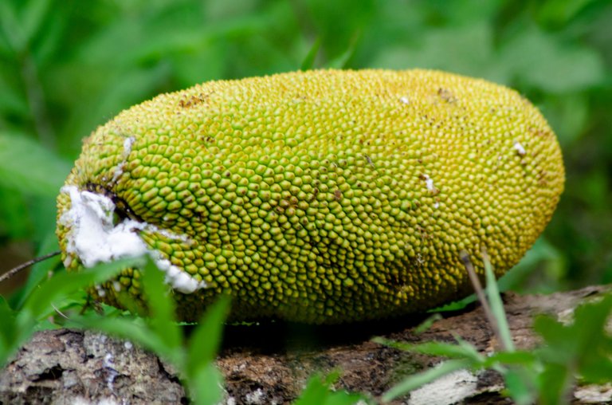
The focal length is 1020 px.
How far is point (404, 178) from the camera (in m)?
0.868
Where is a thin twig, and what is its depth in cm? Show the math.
Location: (481, 295)
Opposite edges: (462, 250), (502, 344)
Size in pixels = √((502 − 462)² + (344 − 250)²) = 102 px
Real size ≈ 6.7 cm
Distance = focal length × real size ÷ size in pixels = 1020 × 6.7 ÷ 102 = 67.0 cm
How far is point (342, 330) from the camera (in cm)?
91.1
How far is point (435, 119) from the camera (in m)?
0.920
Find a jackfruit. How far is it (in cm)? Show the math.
Location: (315, 194)
Opposite edges: (60, 210), (562, 174)
Size in pixels = √((562 − 60)² + (210 − 174)²) = 503 px
Real size ≈ 42.3 cm
Distance = focal length × real size ÷ size in pixels = 1020 × 42.3 ÷ 503 = 85.8 cm
